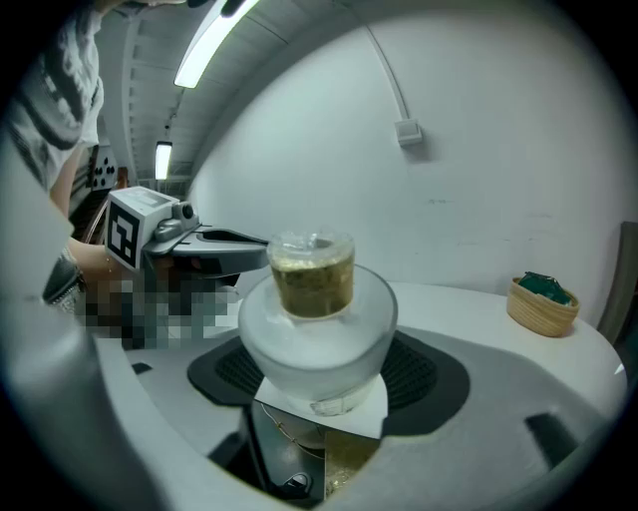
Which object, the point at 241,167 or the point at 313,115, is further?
the point at 241,167

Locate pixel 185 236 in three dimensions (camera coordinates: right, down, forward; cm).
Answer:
(-17.1, -2.3, 15.4)

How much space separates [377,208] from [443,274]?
36.8 cm

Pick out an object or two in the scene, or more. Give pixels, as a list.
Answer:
- woven bowl (543, 311)
- container (313, 335)

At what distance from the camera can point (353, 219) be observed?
65.3 cm

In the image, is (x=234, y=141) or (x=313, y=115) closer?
(x=313, y=115)

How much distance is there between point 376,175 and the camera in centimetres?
54.9

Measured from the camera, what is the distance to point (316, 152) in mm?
687

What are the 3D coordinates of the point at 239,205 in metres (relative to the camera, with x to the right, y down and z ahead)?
(-0.751, -0.459, 1.276)

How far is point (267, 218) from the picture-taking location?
3.405ft

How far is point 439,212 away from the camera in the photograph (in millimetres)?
445

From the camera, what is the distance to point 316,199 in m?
0.75

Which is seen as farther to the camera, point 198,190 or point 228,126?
point 198,190

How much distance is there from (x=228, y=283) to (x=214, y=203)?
2099 mm

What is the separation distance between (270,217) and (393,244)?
0.81 meters

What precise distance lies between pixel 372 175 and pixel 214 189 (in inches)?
78.75

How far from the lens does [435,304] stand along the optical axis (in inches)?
15.55

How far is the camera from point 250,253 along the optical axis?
155 millimetres
